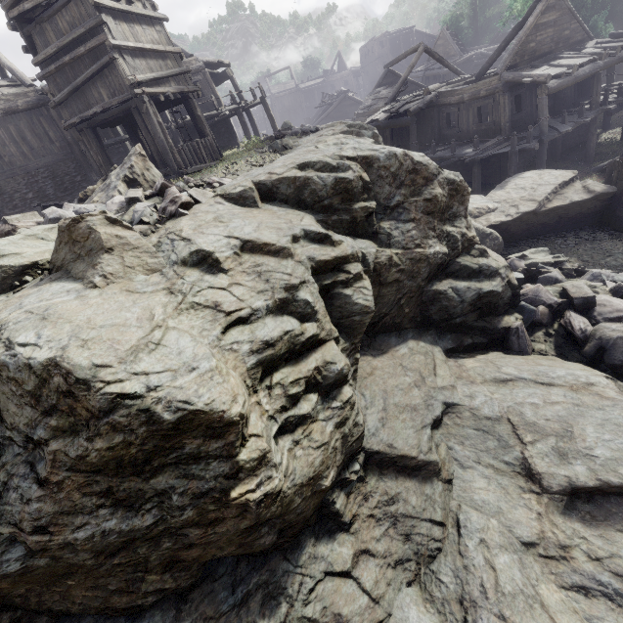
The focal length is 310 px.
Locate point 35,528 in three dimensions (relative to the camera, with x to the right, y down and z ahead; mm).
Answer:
(-2463, 1939, 2784)

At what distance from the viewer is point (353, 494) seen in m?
5.02

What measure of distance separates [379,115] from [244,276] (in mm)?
23789

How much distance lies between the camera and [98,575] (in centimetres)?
332

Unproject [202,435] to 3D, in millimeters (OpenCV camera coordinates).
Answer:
(-1051, 1203, 3023)

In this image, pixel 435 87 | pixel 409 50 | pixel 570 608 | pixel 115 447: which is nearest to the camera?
pixel 115 447

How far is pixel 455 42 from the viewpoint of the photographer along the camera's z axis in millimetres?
40448

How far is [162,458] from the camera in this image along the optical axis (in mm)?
2992

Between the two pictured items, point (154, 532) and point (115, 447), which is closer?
point (115, 447)

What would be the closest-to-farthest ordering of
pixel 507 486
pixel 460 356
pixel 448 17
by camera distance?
1. pixel 507 486
2. pixel 460 356
3. pixel 448 17

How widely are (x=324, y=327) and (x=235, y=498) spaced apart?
2.52 metres

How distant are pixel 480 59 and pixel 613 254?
3978cm

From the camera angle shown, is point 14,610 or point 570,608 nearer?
point 14,610

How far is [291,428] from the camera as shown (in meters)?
4.07

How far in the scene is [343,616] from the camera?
415 cm

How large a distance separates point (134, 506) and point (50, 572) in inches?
42.7

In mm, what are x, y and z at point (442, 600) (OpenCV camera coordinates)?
(1838, 4053, 4390)

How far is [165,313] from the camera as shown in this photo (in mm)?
3528

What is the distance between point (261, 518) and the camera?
3.39 m

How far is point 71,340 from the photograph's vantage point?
9.35ft

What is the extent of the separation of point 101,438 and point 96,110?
1301cm

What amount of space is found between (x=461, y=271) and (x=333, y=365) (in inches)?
222

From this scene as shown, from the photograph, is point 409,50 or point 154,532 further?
point 409,50
